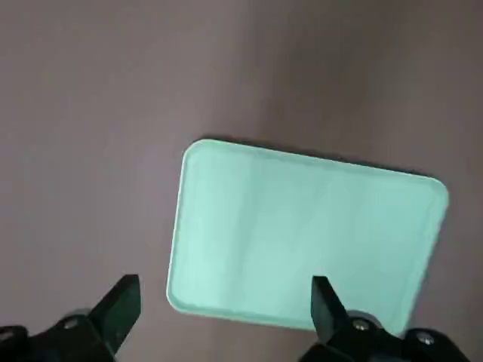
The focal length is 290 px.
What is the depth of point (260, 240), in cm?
43.2
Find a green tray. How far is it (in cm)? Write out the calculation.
Position in the image: (269, 219)
Opposite edges: (175, 222), (426, 263)
Size in pixels = √((426 − 175)² + (263 − 222)²) = 254 px
Physical size ≈ 38.6 cm
Distance = focal length × physical size ÷ size in pixels = 290 × 38.6 ÷ 254 = 44.1 cm
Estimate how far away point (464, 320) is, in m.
0.468
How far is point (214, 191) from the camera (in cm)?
41.5
